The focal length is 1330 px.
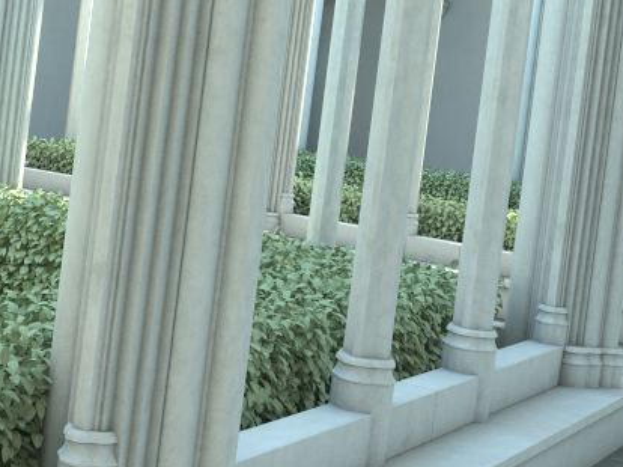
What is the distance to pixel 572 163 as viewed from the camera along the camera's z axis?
26.0 feet

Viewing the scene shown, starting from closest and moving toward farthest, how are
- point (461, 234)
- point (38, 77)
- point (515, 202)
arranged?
1. point (461, 234)
2. point (515, 202)
3. point (38, 77)

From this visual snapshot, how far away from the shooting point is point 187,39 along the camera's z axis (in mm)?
3812

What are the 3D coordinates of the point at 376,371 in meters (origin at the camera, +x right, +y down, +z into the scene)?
(0.26, 0.56, 5.59)

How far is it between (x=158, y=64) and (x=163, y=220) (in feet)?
1.49

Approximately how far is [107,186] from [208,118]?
0.35 meters

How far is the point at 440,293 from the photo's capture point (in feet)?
24.0

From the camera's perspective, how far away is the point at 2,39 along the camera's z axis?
393 inches

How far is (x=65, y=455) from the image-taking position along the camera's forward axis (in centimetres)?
386

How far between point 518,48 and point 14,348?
321 centimetres

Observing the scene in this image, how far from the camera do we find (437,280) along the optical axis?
24.8 ft

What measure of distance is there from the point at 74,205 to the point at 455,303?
3102 millimetres

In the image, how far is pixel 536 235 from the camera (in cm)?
823

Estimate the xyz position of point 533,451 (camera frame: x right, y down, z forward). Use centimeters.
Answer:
(102, 100, 649)

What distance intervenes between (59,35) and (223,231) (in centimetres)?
2039

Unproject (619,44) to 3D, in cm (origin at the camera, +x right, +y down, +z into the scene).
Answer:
(178, -111, 794)

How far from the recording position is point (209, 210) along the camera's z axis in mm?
3906

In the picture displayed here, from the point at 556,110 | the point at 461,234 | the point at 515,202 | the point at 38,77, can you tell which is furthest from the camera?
the point at 38,77

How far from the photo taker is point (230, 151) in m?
3.93

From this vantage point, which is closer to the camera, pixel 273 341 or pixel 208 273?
pixel 208 273

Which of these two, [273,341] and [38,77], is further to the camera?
[38,77]

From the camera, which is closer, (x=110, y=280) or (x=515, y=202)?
(x=110, y=280)

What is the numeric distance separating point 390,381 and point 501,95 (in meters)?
1.74
